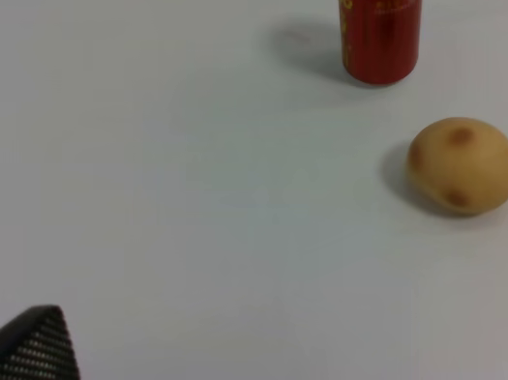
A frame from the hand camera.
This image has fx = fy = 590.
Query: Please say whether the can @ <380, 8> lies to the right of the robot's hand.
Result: yep
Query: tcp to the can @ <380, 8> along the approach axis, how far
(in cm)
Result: 33.0
